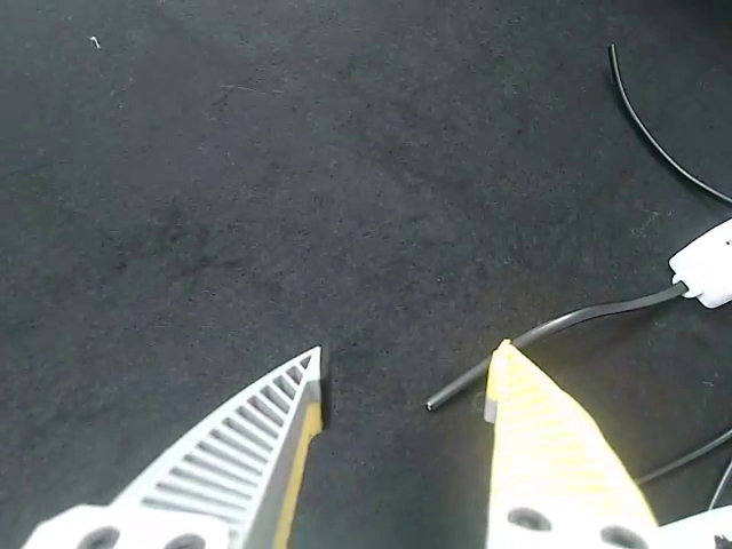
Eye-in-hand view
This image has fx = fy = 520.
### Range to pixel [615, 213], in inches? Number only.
9.9

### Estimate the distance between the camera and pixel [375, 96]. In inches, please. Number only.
10.7

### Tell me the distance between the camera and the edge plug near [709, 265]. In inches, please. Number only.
8.7

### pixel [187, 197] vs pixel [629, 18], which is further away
pixel [629, 18]

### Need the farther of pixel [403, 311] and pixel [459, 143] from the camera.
pixel [459, 143]

